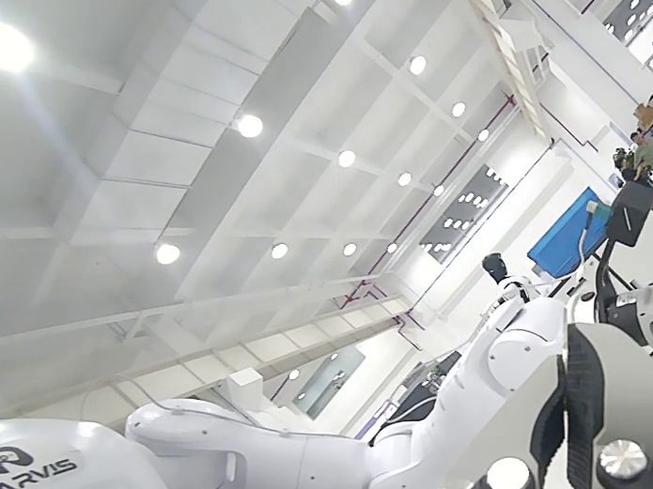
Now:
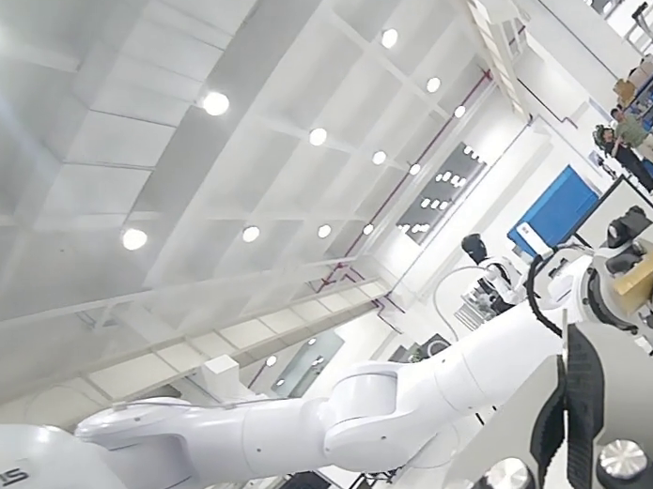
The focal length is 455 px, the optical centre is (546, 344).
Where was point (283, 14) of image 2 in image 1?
[316, 42]
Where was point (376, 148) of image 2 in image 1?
[402, 170]
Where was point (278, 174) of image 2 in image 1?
[307, 193]
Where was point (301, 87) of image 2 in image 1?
[331, 111]
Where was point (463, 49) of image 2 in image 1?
[488, 75]
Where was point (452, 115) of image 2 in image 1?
[476, 139]
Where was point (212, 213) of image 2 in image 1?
[243, 230]
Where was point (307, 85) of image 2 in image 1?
[337, 110]
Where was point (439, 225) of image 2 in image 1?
[460, 245]
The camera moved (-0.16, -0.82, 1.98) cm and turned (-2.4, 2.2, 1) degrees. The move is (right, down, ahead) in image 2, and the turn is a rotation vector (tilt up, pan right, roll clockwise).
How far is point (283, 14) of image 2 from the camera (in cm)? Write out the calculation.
Match in image 1: (316, 42)
Lens distortion: too large to triangulate
Depth: about 310.0 cm
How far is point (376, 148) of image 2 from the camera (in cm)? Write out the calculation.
Match in image 1: (402, 170)
Lens distortion: small
Corrected for the turn = (402, 170) rotated by (2.4, -2.2, -1) degrees = (377, 148)
Parallax in x = 377 - 376 = 1 px, too small to triangulate
Depth: about 507.9 cm
